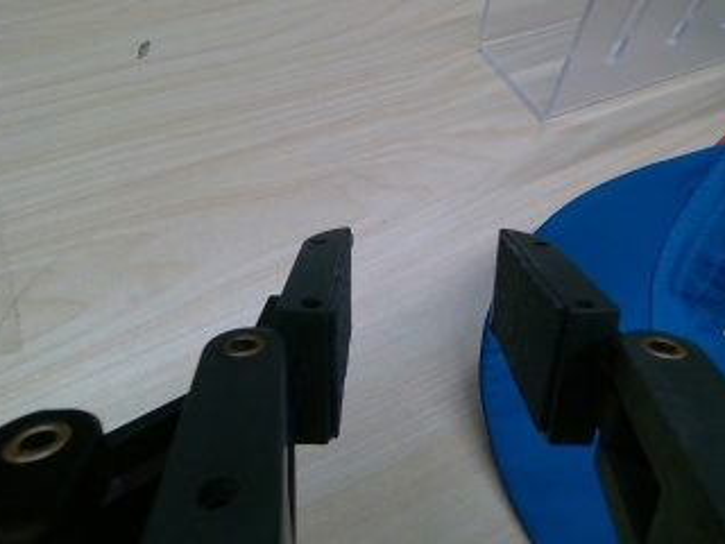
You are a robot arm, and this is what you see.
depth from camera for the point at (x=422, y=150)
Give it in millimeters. approximately 233 millimeters
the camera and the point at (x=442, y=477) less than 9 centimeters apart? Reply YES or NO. NO
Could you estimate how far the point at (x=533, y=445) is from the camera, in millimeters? approximately 160 millimeters
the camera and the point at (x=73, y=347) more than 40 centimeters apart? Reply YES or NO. NO
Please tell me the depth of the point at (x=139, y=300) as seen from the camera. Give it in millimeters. approximately 192 millimeters
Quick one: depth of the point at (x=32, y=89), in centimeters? approximately 25 centimeters
